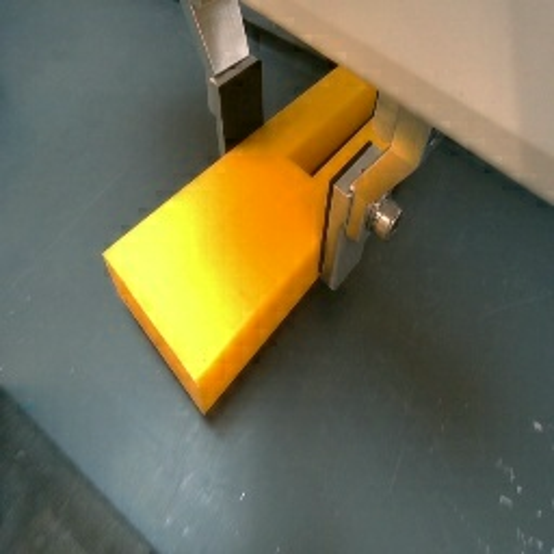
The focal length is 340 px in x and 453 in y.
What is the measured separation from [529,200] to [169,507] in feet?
0.668

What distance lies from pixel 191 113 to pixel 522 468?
0.198m

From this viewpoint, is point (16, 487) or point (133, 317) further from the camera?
point (133, 317)

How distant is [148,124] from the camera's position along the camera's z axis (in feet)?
0.623

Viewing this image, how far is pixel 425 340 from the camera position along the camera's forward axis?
139 mm

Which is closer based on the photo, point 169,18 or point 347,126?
point 347,126

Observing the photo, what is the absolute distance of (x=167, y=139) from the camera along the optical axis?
0.185 meters

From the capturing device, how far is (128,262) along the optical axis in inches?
4.85

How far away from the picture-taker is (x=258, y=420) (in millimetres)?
121

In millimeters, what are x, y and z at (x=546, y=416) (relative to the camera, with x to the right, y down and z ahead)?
(105, 40, 127)

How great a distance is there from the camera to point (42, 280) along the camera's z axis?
0.142 m

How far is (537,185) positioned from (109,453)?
0.130 metres

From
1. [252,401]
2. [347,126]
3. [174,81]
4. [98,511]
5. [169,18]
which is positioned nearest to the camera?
[98,511]

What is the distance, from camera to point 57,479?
10.4cm

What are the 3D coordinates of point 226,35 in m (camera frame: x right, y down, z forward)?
(-0.019, -0.077, 0.142)

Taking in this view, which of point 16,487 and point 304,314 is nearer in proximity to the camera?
point 16,487

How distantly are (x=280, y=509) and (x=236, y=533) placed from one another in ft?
0.048

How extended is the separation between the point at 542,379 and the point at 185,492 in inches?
5.52

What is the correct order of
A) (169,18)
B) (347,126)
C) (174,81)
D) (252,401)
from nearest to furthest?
(252,401), (347,126), (174,81), (169,18)

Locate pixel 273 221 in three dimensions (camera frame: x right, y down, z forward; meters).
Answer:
(0.001, -0.016, 0.134)

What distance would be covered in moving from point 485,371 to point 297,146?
10.6 centimetres

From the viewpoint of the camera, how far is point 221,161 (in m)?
0.149

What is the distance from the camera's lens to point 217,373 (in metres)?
0.112
